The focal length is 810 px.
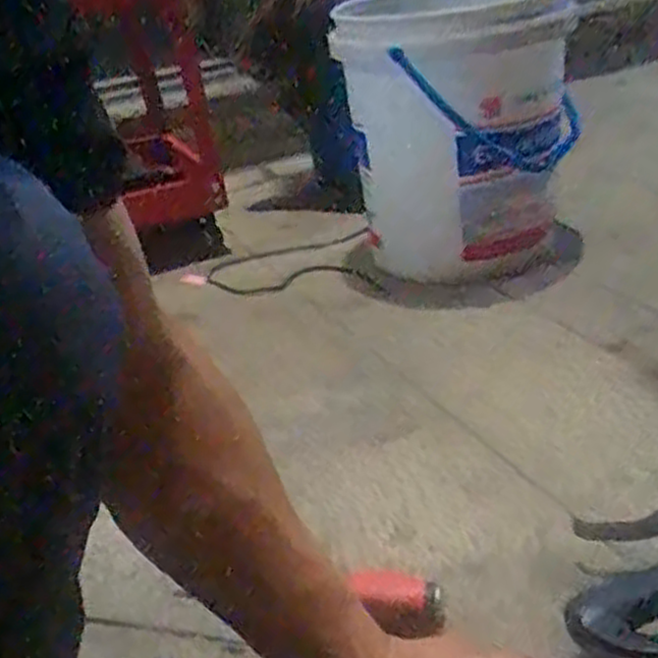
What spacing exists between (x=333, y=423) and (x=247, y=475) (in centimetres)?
40.5

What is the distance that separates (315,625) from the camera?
1.365 feet

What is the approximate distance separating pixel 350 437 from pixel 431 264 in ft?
1.163

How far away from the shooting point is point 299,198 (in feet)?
4.590

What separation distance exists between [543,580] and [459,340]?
36.6cm

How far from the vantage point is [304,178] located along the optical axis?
54.61 inches

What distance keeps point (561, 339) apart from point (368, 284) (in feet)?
1.001

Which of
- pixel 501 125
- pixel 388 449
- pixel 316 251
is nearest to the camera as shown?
pixel 388 449

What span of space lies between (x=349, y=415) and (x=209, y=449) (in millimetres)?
427

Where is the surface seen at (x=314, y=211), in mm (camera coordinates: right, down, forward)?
(-24, -191, 1320)

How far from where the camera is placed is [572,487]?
0.682 m

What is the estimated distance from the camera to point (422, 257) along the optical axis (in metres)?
1.059

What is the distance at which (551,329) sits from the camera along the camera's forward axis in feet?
2.850

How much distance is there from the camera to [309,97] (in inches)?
50.99

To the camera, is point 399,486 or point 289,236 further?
point 289,236

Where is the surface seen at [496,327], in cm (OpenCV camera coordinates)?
(18.7, -0.2, 90.1)

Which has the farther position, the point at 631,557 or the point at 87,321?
the point at 631,557

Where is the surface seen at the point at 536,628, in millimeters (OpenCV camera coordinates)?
(147, 212, 562)

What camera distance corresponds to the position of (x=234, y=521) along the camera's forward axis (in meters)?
0.416

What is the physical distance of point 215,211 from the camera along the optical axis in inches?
48.24

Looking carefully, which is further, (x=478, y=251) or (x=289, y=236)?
(x=289, y=236)

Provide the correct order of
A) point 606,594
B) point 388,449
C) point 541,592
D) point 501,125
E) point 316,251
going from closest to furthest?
point 606,594 < point 541,592 < point 388,449 < point 501,125 < point 316,251

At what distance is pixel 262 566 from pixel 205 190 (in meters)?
0.889
